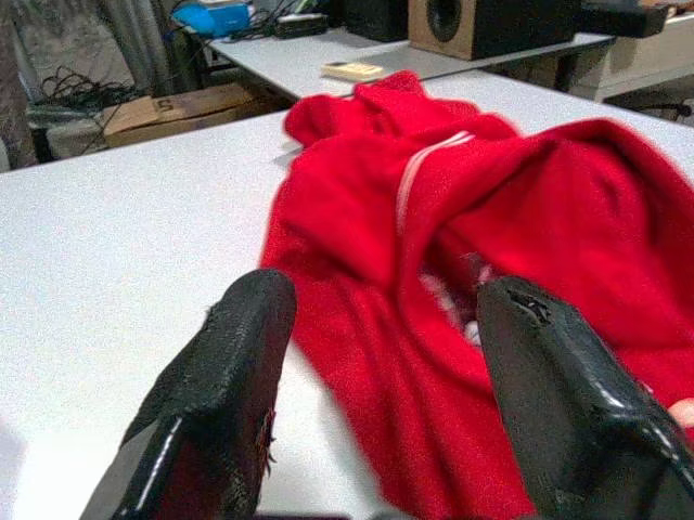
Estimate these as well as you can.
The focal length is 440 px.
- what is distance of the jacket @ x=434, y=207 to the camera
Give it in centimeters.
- about 23.3 centimeters
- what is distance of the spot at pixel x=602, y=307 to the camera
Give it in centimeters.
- about 20.9 centimeters
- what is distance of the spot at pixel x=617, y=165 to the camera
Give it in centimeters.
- about 23.4 centimeters
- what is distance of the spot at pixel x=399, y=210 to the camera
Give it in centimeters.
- about 25.9 centimeters
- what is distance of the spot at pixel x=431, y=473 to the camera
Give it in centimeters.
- about 18.1 centimeters
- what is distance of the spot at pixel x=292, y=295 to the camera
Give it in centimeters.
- about 10.1 centimeters
